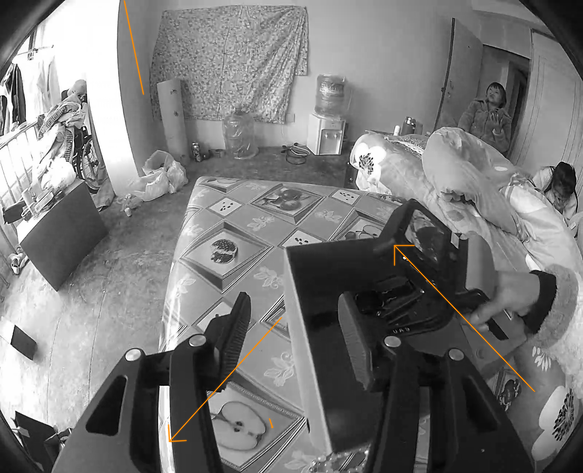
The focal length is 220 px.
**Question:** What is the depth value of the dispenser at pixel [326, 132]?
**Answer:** Approx. 177.9 cm

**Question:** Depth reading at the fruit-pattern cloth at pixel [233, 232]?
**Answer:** Approx. 42.9 cm

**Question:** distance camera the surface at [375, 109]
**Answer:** Approx. 179.7 cm

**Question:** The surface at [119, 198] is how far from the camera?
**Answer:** Approx. 132.7 cm

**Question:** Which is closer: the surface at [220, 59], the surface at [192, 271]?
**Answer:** The surface at [192, 271]

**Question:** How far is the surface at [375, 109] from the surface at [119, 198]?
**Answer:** Approx. 241.0 cm

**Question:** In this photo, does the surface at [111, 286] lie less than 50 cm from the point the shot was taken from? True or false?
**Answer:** False

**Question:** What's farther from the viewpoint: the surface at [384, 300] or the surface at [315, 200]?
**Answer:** The surface at [315, 200]

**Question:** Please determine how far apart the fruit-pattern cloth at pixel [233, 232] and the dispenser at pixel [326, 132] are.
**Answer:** Approx. 171.4 cm

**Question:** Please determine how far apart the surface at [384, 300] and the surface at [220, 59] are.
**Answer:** Approx. 199.5 cm

